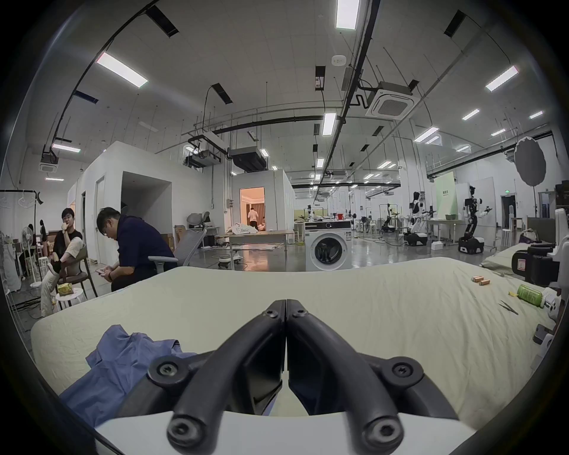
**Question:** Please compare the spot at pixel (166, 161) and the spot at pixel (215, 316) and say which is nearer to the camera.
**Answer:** the spot at pixel (215, 316)

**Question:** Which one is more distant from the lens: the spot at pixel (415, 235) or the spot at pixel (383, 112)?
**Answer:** the spot at pixel (415, 235)

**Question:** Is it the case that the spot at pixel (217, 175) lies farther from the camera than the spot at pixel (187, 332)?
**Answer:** yes

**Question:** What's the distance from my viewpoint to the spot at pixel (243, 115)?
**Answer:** 5.58 m

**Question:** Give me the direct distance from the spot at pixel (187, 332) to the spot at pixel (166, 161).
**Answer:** 5.96 m

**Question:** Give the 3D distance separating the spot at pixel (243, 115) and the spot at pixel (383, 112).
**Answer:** 5.10 m

